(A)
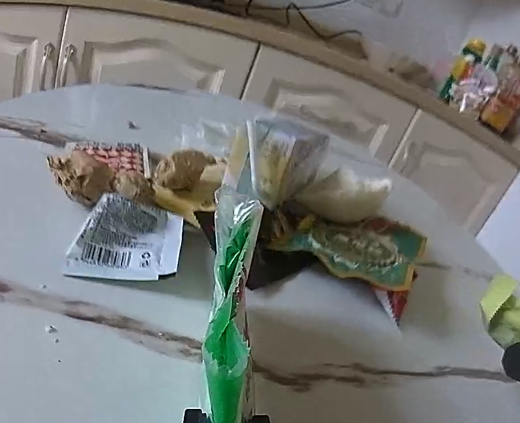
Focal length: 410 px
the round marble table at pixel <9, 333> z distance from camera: 0.197m
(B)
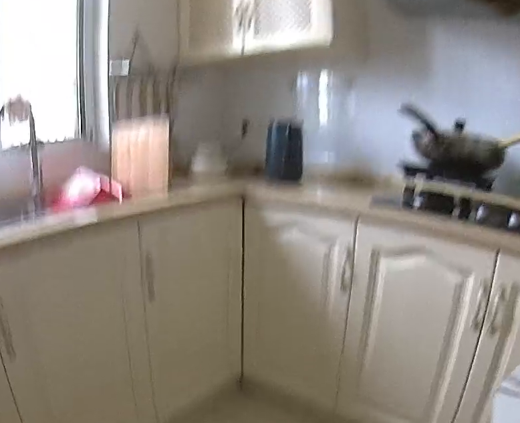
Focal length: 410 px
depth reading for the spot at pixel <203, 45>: 1.707m
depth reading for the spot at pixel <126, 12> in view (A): 0.821m
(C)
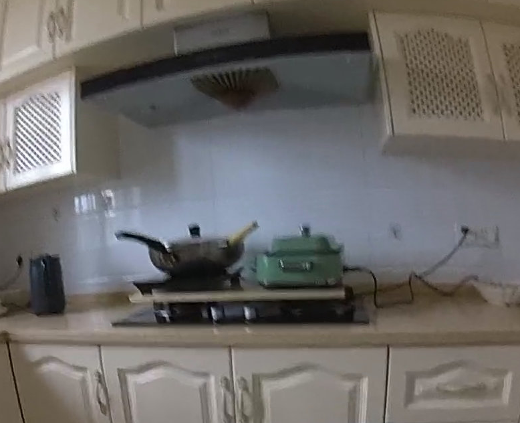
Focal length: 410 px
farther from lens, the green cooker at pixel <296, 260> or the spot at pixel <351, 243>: The spot at pixel <351, 243>
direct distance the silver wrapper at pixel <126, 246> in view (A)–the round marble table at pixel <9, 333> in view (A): 0.103m
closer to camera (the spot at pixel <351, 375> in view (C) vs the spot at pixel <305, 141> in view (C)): The spot at pixel <351, 375> in view (C)
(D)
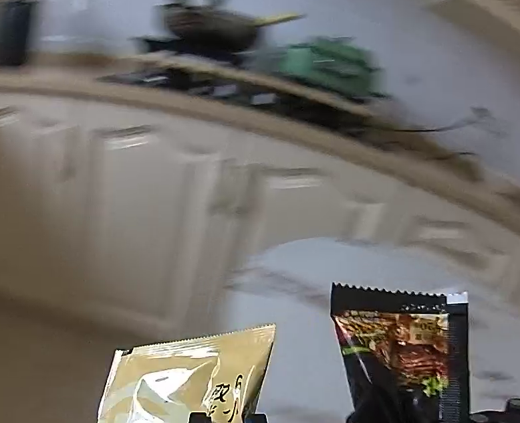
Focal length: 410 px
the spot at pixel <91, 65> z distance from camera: 1.296m
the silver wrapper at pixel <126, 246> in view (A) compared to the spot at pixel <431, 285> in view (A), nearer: The silver wrapper at pixel <126, 246> in view (A)
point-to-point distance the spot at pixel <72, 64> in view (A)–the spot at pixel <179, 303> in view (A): 0.807m
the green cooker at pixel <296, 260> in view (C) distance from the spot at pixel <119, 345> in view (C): 0.576m
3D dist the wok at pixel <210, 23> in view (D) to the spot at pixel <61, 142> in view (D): 0.481m
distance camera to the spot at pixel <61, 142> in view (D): 0.993m
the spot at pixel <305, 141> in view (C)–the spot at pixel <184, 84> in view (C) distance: 0.534m
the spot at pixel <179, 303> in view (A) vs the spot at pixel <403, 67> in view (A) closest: The spot at pixel <179, 303> in view (A)
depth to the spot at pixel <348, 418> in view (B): 1.200m
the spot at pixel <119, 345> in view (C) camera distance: 1.161m
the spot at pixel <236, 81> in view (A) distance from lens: 0.945m
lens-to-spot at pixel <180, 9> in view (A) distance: 0.835m
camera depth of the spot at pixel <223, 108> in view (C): 1.636m
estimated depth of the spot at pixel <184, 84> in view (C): 1.382m
